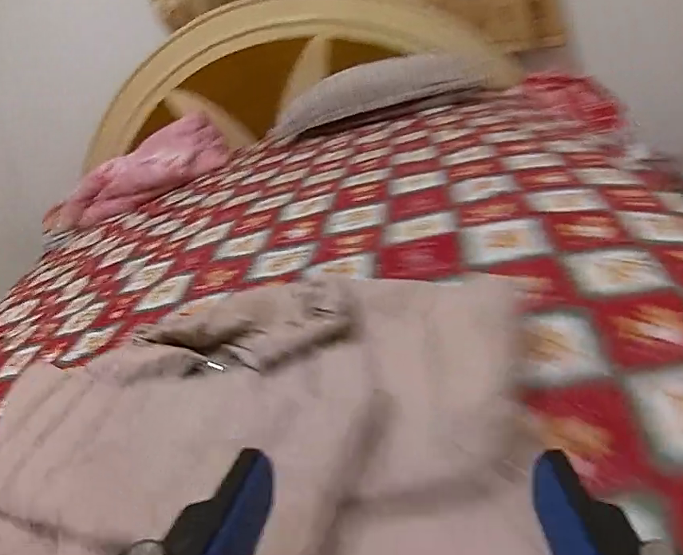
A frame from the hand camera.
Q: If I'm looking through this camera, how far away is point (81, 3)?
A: 1612 mm
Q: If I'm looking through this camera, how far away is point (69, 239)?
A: 1507 mm
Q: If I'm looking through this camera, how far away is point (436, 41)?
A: 1552 mm
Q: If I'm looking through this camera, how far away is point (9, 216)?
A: 1972 mm
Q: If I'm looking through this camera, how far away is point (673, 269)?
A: 394 mm
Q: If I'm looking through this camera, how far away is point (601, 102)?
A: 1346 mm
